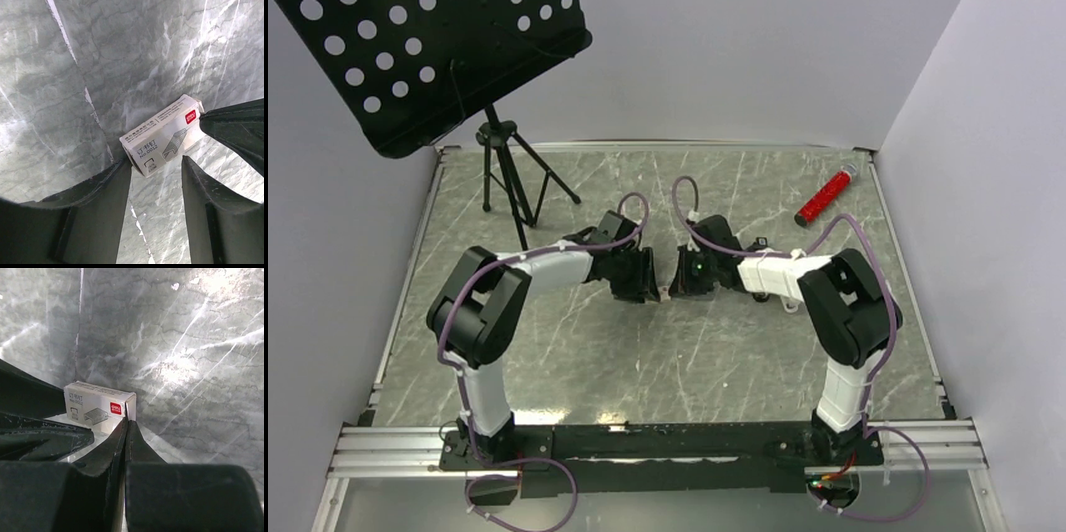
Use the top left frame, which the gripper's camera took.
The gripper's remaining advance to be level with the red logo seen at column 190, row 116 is 0.7 inches.
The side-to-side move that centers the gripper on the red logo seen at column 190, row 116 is 0.9 inches right.
